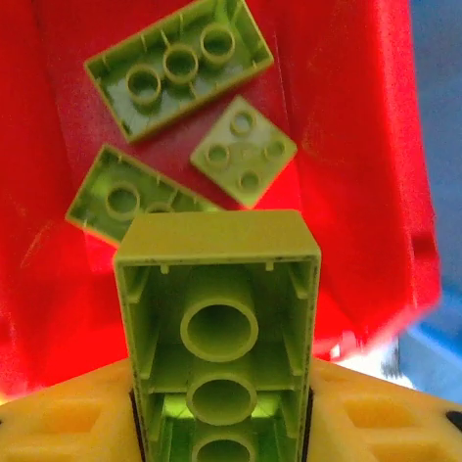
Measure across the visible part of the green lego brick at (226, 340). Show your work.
Physical size ~ 3.2 cm
Opposite edges: (127, 340), (312, 340)
Size in the image = 312 - 127 = 185 px
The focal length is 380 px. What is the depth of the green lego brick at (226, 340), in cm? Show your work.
Depth = focal length * physical size / size in the image = 380 * 3.2 / 185 = 6.6 cm
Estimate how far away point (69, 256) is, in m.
0.142
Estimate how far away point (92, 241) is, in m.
0.167
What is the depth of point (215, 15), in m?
0.146
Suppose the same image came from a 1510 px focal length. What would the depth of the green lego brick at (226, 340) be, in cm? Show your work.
Depth = focal length * physical size / size in the image = 1510 * 3.2 / 185 = 26.1 cm
